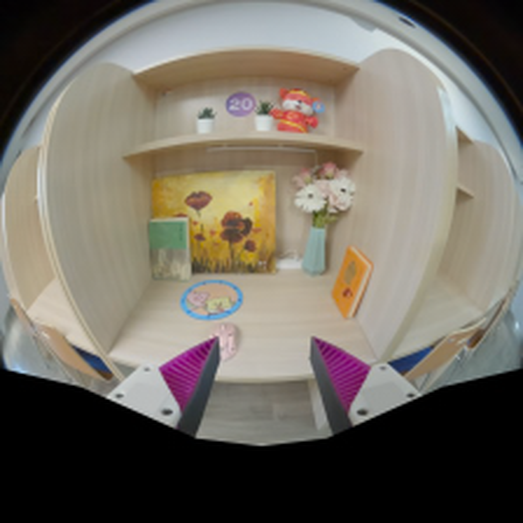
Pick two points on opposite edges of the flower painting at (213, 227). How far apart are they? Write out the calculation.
True size ≈ 38.4 cm
Edges: (213, 173), (213, 272)
Apparent size = 272 - 173 = 99 px
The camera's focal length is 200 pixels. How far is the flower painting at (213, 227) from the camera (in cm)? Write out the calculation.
Distance = focal length * true size / apparent size = 200 * 38.4 / 99 = 77.6 cm
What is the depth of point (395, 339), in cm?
38.0
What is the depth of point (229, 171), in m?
0.70
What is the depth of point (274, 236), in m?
0.77
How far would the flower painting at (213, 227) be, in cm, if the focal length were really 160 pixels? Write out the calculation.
Distance = focal length * true size / apparent size = 160 * 38.4 / 99 = 62.1 cm
